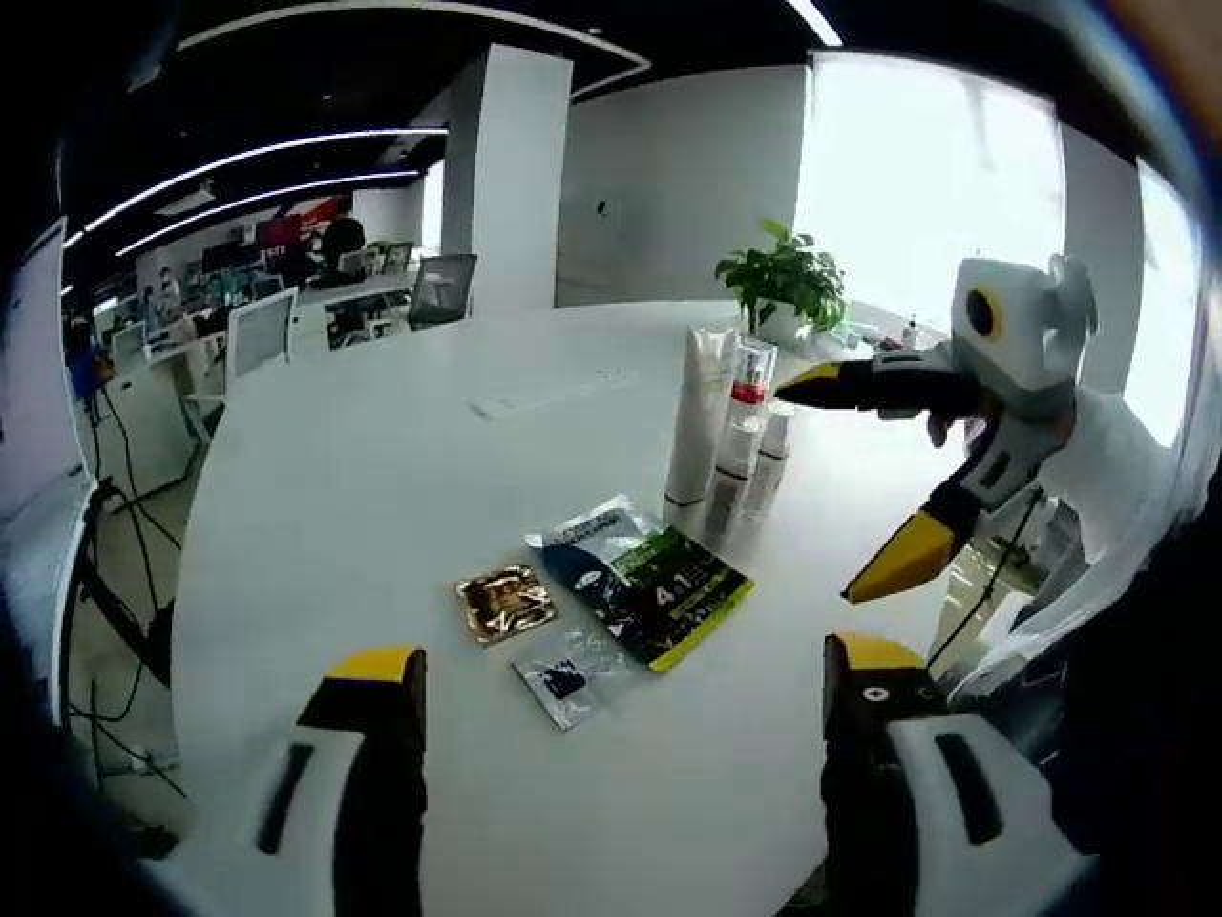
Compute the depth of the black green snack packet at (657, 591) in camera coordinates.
29.4 cm
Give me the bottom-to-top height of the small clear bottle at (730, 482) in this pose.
11.0 cm
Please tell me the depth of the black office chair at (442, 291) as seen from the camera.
195.9 cm
